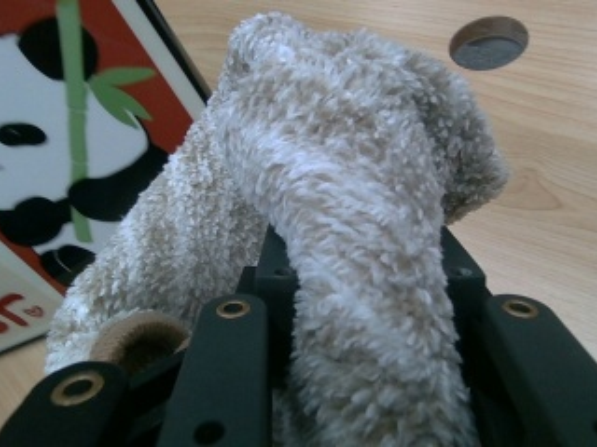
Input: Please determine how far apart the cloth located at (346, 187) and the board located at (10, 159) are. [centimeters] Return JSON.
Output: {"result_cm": 19.8}
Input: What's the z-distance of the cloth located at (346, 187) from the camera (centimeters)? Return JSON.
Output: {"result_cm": 8.1}
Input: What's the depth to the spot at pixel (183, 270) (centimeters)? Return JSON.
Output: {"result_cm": 11.9}
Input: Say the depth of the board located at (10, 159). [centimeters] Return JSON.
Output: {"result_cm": 20.6}
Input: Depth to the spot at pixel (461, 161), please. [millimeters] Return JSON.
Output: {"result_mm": 96}
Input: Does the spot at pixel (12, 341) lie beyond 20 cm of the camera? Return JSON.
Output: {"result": true}
